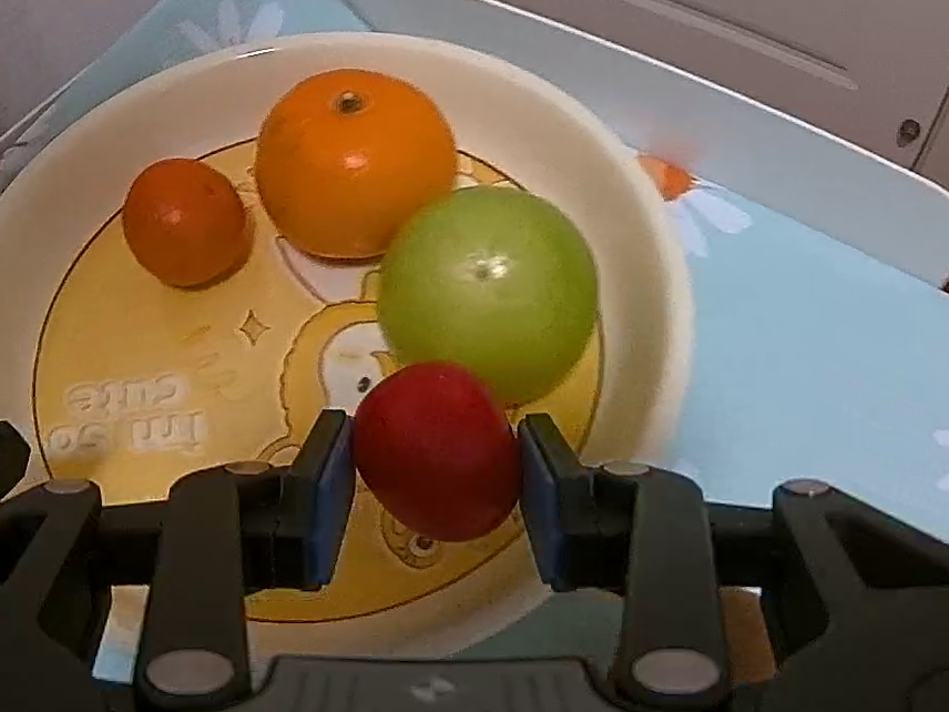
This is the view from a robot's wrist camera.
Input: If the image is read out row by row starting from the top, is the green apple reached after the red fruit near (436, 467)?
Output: no
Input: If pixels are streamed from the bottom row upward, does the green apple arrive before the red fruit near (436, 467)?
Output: no
